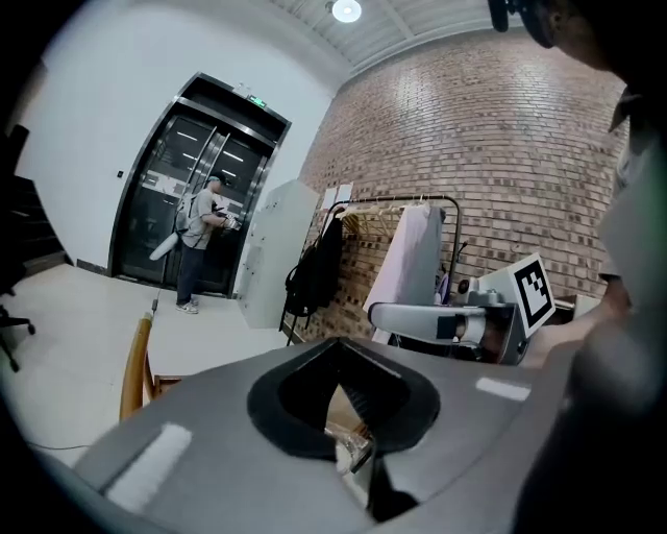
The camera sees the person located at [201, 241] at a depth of 1.4 metres.
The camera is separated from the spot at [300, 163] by 2.6 metres.
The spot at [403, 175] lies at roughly 1.2 metres from the camera.
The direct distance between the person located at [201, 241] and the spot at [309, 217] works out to 1.3 metres.
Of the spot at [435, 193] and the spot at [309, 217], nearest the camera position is the spot at [435, 193].
